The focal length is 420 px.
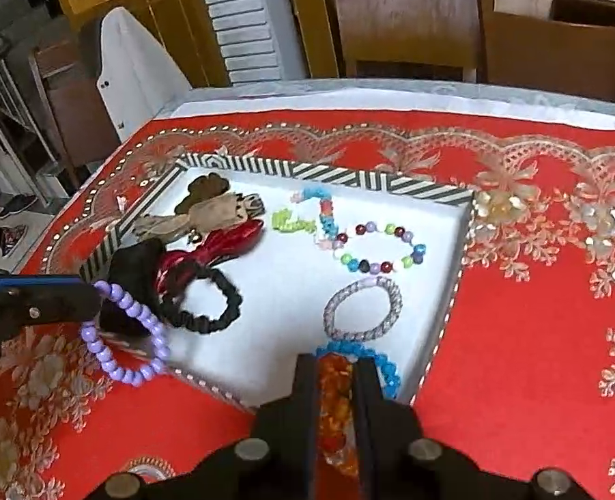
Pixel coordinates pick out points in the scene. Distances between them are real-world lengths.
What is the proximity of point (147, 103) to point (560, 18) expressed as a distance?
1.05 m

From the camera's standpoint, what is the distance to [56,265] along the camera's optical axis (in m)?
0.45

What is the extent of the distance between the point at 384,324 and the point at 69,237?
1.355ft

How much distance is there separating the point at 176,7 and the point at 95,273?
100.1cm

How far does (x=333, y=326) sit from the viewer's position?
311 mm

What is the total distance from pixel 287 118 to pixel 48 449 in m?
0.48

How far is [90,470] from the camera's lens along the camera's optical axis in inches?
10.36

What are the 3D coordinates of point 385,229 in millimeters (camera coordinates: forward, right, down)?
(363, 69, -18)

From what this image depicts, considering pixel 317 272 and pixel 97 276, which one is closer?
pixel 317 272

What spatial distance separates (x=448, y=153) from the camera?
43.2cm

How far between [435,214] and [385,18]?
733 millimetres

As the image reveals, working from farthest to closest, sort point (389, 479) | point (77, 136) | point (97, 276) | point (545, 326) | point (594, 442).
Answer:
point (77, 136), point (97, 276), point (545, 326), point (594, 442), point (389, 479)

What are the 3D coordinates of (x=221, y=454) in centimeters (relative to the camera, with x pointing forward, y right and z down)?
(7.8, -1.8, 4.2)

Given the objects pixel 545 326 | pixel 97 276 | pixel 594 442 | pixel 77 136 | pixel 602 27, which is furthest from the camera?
pixel 77 136

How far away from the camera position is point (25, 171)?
6.555 ft

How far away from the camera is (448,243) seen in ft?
1.12

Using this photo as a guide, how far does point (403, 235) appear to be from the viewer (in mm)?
352

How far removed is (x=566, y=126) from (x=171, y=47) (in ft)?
3.54

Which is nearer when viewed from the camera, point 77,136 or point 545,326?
point 545,326

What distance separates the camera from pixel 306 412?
9.4cm

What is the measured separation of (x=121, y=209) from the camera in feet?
1.61

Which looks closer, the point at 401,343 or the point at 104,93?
the point at 401,343

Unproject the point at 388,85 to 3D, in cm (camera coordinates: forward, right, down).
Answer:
(56.6, 11.6, -24.0)
